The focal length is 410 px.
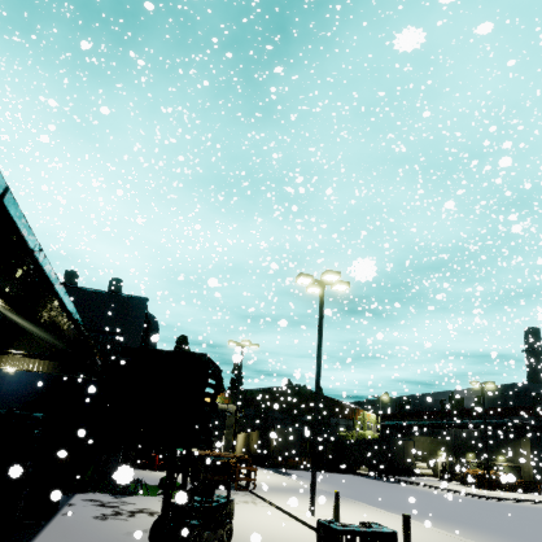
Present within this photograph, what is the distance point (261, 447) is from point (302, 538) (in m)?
29.2

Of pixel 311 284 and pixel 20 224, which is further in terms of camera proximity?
pixel 311 284

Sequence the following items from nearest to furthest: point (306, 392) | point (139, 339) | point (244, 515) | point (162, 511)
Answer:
1. point (162, 511)
2. point (244, 515)
3. point (139, 339)
4. point (306, 392)

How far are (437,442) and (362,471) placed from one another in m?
10.7

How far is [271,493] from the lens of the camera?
20.7 meters

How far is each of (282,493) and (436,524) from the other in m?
7.56

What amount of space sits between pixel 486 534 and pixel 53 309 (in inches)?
742

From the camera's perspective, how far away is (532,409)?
43292mm

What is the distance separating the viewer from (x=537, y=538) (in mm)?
17045

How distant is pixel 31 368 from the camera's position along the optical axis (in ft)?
69.4

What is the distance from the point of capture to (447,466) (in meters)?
51.5

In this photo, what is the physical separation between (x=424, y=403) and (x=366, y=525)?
200 ft

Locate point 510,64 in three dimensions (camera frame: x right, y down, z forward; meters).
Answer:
(3.35, -2.85, 6.36)

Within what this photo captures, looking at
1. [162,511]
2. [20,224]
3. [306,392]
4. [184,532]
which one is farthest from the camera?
[306,392]

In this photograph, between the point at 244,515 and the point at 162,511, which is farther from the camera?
the point at 244,515

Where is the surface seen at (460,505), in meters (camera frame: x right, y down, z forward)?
(12.43, 15.55, 26.46)

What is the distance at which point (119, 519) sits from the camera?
39.9 ft

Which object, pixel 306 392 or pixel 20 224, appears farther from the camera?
pixel 306 392

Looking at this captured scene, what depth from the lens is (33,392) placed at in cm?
2077

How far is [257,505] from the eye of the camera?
1753 cm

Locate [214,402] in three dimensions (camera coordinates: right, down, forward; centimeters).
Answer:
(-139, 326, 975)

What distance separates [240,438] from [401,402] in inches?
1108

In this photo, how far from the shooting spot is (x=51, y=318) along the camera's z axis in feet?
40.1
